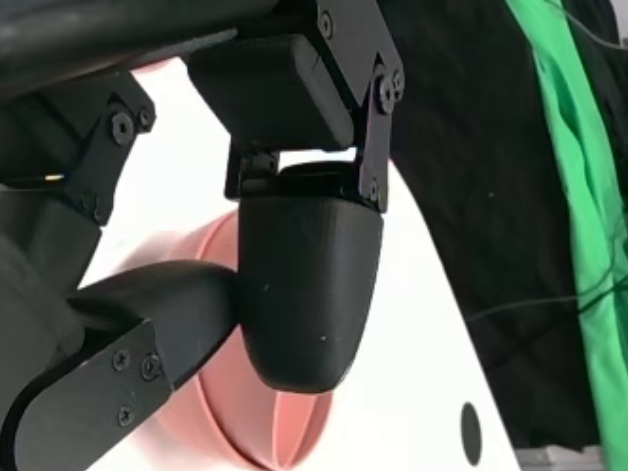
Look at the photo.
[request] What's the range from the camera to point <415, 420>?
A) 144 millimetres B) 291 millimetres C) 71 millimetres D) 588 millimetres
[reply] D
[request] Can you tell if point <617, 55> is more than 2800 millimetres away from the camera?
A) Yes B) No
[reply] B
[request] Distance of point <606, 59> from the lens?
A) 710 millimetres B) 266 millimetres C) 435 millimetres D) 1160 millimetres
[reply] D
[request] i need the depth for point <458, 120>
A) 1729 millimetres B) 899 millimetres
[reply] B
